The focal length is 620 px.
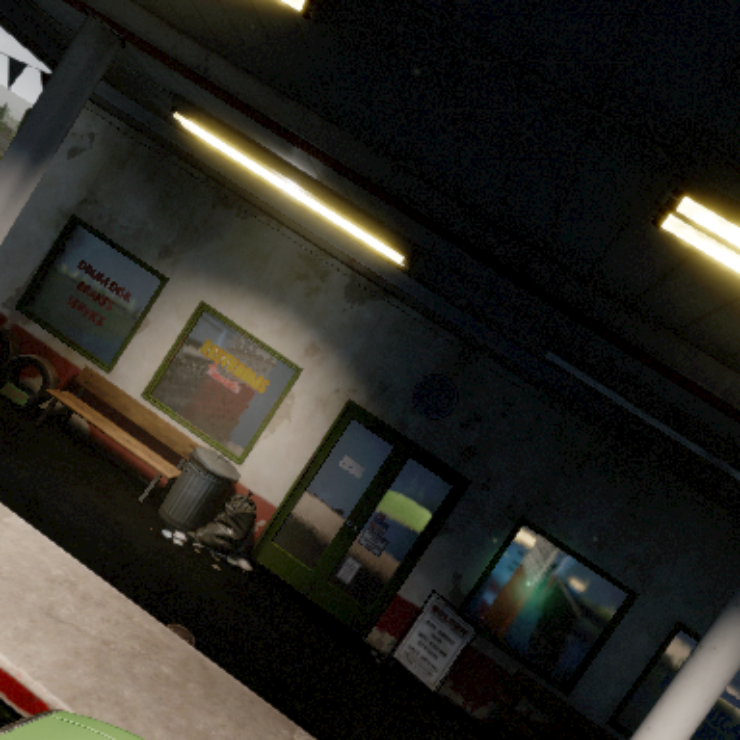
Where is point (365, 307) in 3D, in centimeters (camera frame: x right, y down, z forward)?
(-6, -78, 836)

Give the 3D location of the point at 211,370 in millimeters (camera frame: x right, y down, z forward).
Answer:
(-2192, 67, 8669)

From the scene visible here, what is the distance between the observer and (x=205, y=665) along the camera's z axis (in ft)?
16.4

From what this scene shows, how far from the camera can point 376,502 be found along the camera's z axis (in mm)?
8102

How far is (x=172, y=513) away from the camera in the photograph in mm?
7754

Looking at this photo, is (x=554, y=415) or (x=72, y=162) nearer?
(x=554, y=415)

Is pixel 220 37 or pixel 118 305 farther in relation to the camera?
pixel 118 305

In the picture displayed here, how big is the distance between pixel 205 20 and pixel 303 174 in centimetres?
228

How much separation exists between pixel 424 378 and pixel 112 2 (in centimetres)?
495

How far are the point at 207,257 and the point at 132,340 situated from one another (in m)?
1.57

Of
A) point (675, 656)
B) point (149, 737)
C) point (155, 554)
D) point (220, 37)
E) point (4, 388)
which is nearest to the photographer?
point (149, 737)

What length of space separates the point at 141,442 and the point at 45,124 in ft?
15.3

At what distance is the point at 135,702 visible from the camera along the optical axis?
413 centimetres

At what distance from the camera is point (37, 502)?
6397 mm

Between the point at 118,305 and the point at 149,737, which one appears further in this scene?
the point at 118,305

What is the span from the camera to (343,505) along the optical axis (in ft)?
26.9

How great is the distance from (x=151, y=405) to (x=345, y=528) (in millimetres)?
3211

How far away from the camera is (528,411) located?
25.7 ft

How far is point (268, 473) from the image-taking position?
8314 mm

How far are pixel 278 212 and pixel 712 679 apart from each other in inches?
279

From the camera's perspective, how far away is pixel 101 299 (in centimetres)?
906

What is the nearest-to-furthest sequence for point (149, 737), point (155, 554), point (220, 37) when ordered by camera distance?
point (149, 737), point (220, 37), point (155, 554)

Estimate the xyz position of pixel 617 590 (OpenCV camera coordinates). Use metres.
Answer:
(3.14, 2.83, 7.45)
